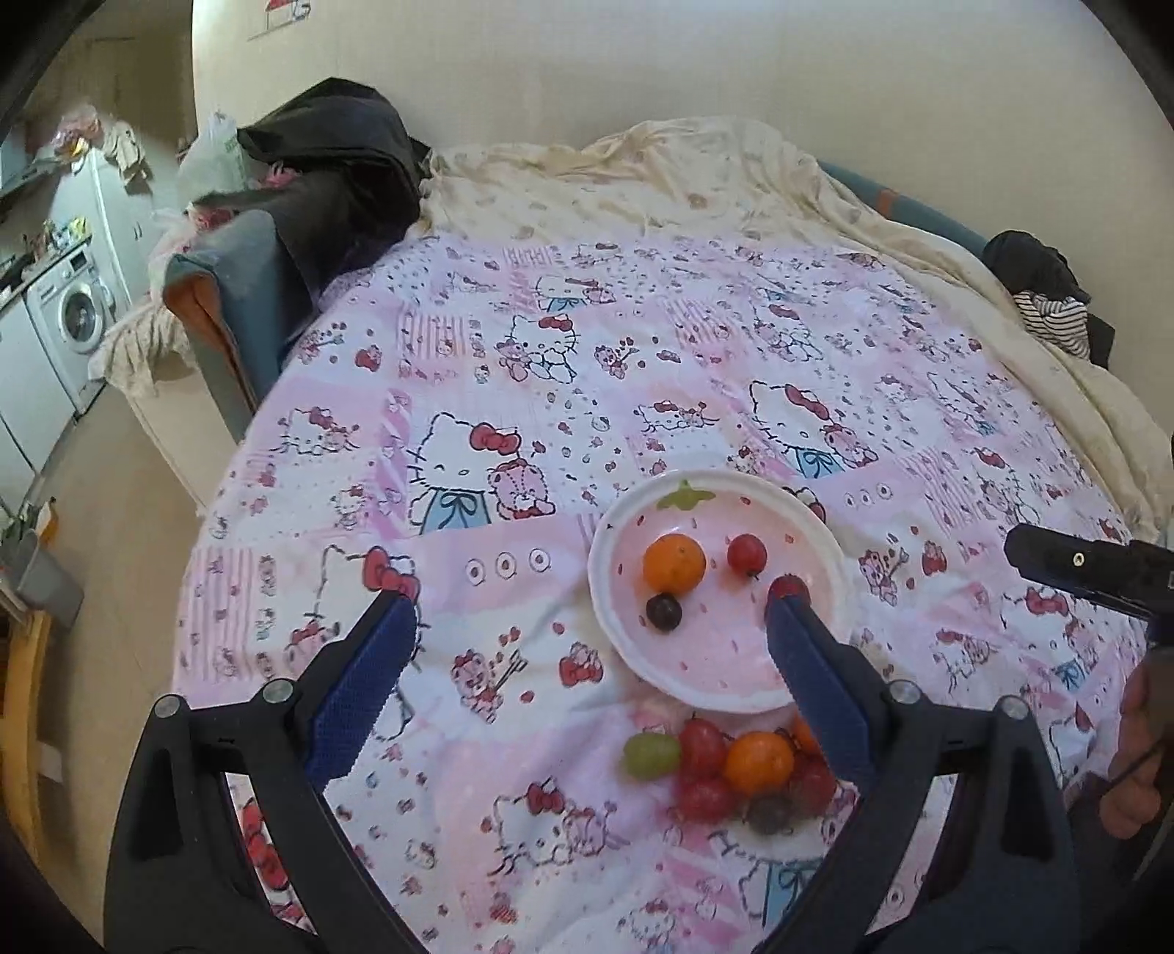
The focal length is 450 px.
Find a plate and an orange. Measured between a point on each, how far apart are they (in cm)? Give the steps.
Plate: at (715, 664), depth ≈ 27.2 cm
Orange: at (674, 561), depth ≈ 29.2 cm
Offset across the image ≈ 7.3 cm
Depth offset = 29.2 − 27.2 = 2.0 cm
Straight-line distance = √(offset across the image² + depth offset²) = √(7.3² + 2.0²) = 7.6 cm
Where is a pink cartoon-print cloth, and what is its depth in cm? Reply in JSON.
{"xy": [491, 395], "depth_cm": 42.2}
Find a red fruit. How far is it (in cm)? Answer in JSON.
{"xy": [703, 743], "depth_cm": 21.6}
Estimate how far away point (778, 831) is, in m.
0.18
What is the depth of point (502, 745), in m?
0.21
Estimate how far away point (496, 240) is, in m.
0.77
